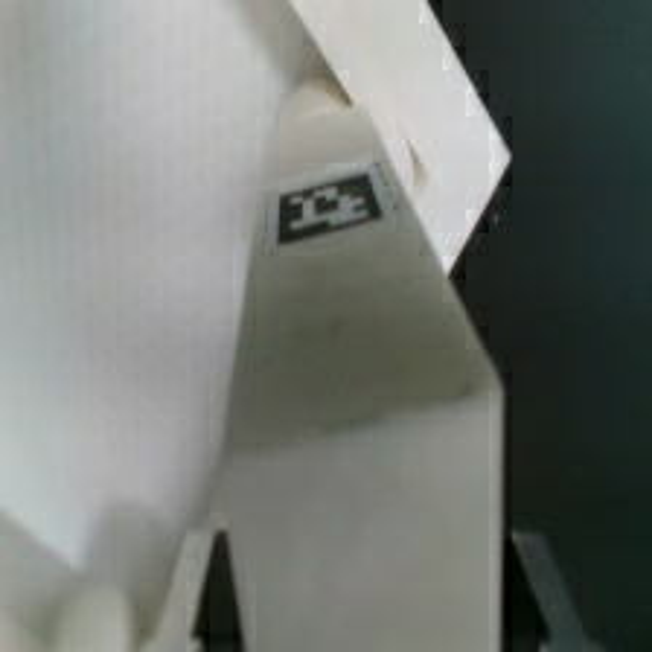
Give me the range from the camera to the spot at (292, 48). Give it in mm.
165 mm

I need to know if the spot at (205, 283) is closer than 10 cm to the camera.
no

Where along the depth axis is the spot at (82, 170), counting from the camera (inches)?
6.6 in

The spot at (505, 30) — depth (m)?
0.173 m

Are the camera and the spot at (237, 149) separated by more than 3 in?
yes

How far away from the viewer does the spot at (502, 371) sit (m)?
0.213 m

